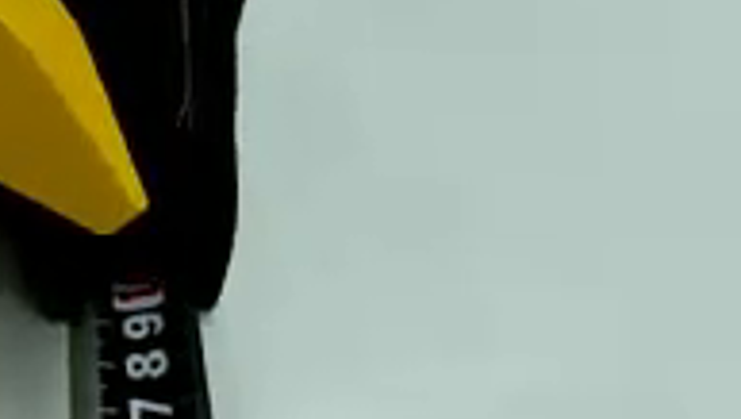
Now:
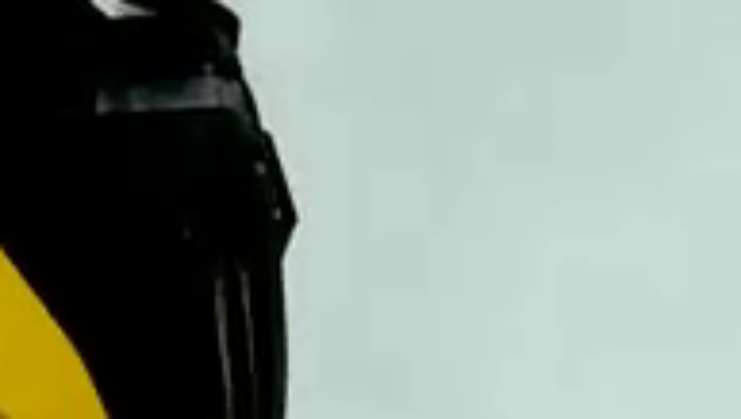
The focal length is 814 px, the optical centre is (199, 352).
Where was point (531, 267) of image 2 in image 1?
[477, 72]
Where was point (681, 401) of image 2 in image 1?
[604, 186]
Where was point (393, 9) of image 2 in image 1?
out of view
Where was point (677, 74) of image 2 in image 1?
out of view
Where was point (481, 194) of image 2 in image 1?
[438, 15]
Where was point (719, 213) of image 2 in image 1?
[657, 54]
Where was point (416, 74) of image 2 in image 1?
out of view
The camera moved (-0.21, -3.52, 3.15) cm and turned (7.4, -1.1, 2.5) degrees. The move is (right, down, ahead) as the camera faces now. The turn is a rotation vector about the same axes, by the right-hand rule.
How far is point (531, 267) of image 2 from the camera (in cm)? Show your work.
Match in image 1: (477, 72)
Lens distortion: too large to triangulate
Estimated depth ≈ 19.7 cm
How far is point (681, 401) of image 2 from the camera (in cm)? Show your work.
Match in image 1: (604, 186)
Lens distortion: too large to triangulate
Estimated depth ≈ 16.8 cm
